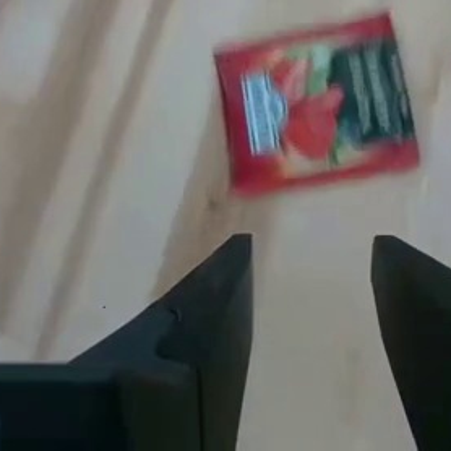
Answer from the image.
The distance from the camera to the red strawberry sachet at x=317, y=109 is 21 centimetres.
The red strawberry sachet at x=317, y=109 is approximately 7 centimetres in width.
